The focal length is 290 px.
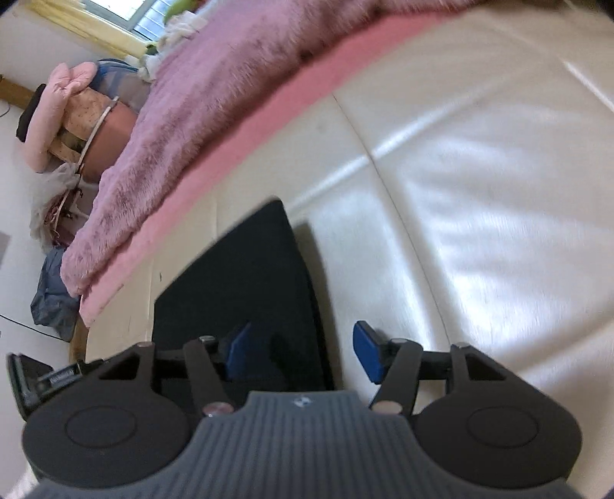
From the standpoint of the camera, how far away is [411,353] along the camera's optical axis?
86 mm

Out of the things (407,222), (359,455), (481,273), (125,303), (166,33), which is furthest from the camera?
(166,33)

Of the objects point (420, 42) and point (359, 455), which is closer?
point (359, 455)

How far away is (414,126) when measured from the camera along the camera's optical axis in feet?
0.627

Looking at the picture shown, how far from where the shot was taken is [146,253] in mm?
494

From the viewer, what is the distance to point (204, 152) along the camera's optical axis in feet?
1.345

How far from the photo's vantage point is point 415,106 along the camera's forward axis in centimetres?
19.6

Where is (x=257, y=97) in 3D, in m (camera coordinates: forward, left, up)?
(0.359, 0.078, 0.229)

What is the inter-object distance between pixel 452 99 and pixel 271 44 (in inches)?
10.04

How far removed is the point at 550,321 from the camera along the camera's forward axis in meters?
0.100

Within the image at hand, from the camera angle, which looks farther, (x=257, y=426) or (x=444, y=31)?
(x=444, y=31)

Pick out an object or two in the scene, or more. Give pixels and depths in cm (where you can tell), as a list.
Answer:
- cream mat [479, 191]: 14.6 cm
- window [141, 19]

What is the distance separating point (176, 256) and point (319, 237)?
260mm

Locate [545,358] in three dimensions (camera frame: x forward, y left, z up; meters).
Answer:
(0.096, -0.112, -0.049)

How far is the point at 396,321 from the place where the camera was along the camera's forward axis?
157 mm

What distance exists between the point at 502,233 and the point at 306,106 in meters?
0.265

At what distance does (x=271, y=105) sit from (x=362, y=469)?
39.4 cm

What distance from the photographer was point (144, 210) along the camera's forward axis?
47.7cm
